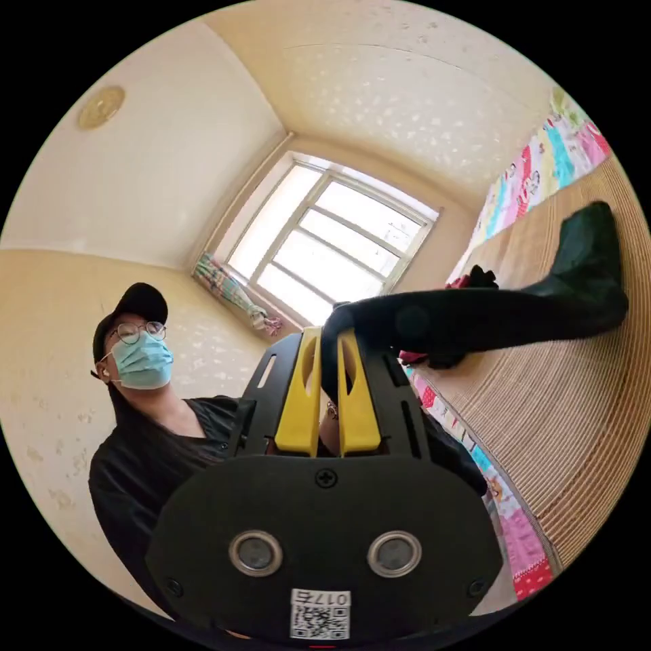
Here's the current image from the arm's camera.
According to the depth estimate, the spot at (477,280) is 49.8 centimetres from the camera.
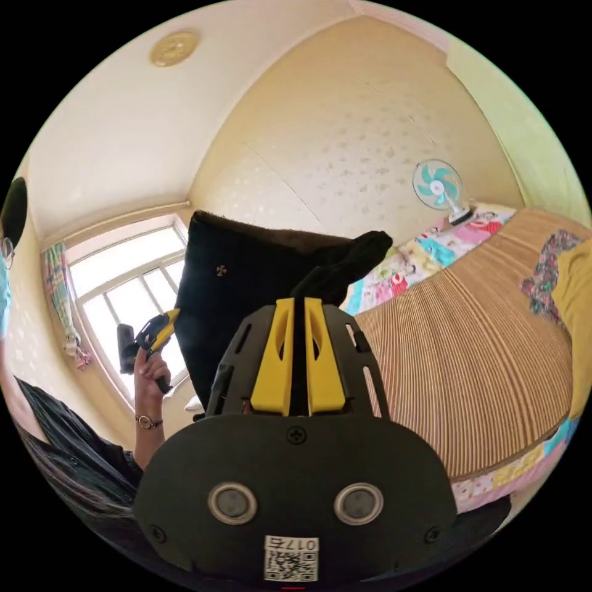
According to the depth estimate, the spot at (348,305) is 108.9 centimetres from the camera.
